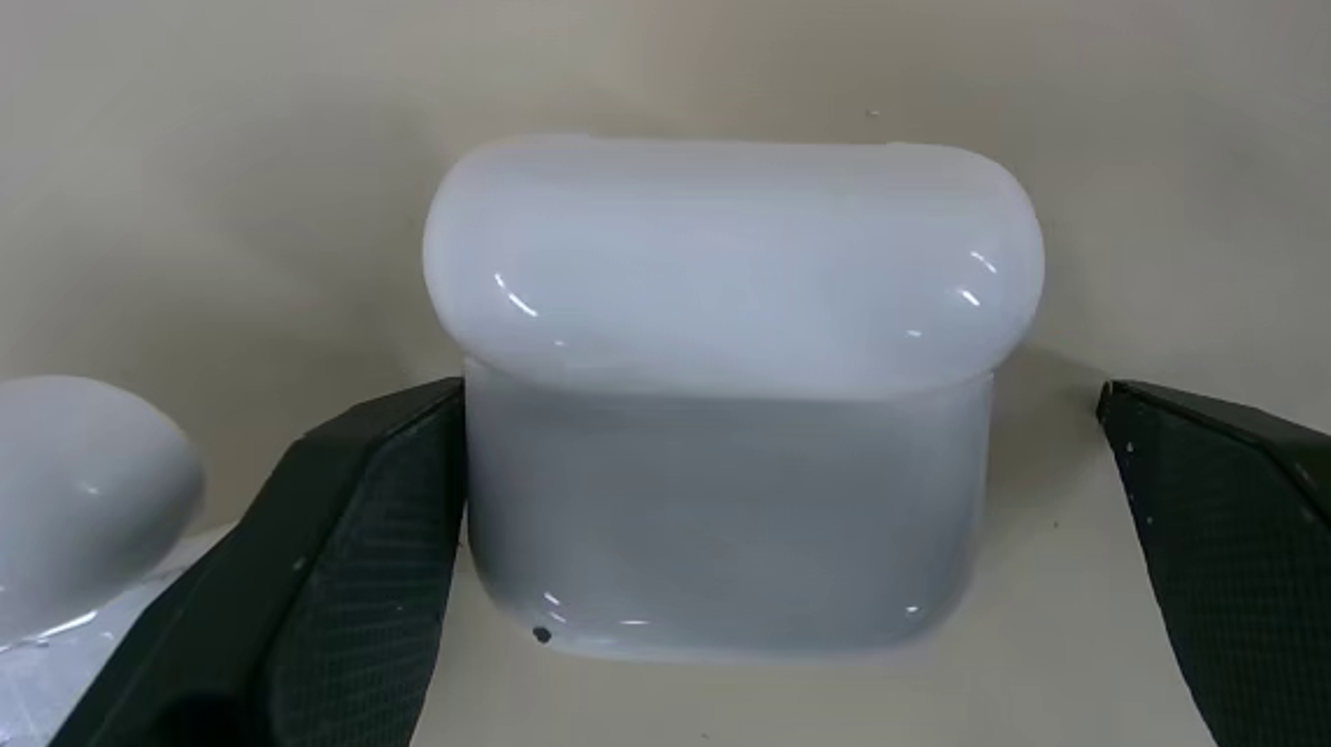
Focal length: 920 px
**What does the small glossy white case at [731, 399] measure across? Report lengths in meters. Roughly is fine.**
Probably around 0.05 m.

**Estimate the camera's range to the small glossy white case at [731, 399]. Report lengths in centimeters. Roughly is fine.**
It's about 8 cm away.

